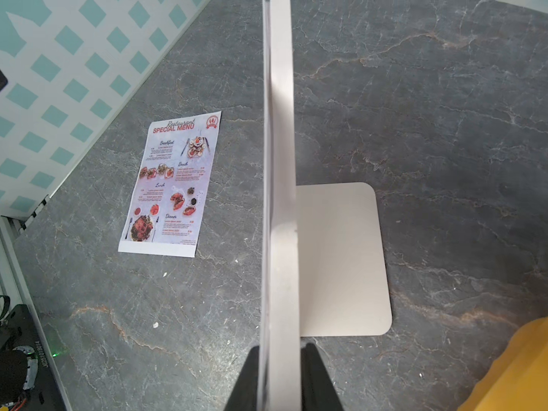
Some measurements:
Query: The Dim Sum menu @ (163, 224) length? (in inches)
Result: 8.2
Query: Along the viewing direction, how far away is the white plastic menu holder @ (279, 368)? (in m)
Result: 0.065
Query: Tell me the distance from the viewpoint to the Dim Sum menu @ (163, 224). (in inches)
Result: 14.6
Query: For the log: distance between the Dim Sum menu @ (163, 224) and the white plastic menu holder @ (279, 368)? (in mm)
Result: 352
